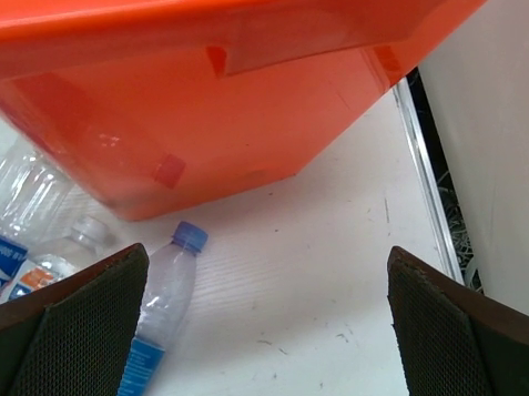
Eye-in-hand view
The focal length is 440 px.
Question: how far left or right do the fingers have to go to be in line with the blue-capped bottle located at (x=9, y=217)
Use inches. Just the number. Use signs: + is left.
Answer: +10.7

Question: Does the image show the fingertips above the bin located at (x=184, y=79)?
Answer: no

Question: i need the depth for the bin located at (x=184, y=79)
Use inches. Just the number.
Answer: 6.9

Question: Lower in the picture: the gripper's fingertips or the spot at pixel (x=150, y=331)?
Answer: the spot at pixel (x=150, y=331)

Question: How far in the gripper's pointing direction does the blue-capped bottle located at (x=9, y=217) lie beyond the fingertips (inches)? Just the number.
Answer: 7.2

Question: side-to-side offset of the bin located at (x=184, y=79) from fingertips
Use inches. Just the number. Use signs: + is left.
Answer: +1.4

